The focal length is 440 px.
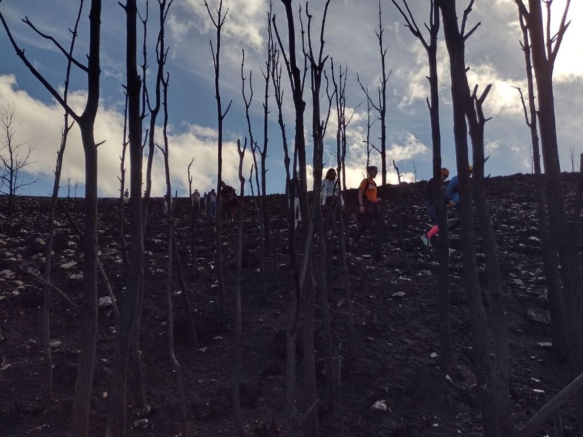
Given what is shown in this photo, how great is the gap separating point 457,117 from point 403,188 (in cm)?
1695

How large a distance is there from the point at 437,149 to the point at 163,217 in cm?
1335

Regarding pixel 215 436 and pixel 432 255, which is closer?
pixel 215 436

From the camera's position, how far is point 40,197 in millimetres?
25160

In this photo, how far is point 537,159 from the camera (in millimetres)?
5348

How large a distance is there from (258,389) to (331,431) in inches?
41.7

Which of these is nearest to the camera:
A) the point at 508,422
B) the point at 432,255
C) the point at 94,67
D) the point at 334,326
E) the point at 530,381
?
the point at 508,422

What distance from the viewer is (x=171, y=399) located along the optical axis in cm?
482

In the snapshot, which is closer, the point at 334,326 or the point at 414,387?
the point at 414,387

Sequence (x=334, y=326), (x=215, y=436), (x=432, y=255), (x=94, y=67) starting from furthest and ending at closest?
(x=432, y=255) > (x=334, y=326) > (x=215, y=436) > (x=94, y=67)

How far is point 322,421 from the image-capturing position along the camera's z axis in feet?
13.9

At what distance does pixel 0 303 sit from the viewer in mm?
6820

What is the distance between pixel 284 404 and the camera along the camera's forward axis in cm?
468

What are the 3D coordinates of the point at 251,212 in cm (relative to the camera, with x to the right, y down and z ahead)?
(-152, -23, 1688)

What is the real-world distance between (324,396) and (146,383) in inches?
82.5

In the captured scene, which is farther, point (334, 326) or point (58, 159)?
point (334, 326)

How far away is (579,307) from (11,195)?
1870 cm

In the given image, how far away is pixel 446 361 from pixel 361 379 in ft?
3.28

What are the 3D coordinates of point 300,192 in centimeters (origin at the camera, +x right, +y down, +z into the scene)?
(5, -15, 259)

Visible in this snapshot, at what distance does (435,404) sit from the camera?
4499 millimetres

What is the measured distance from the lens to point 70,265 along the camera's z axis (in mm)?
8688

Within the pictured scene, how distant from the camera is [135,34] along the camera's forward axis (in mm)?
2339

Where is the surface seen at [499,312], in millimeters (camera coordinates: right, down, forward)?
(979, 443, 2038)
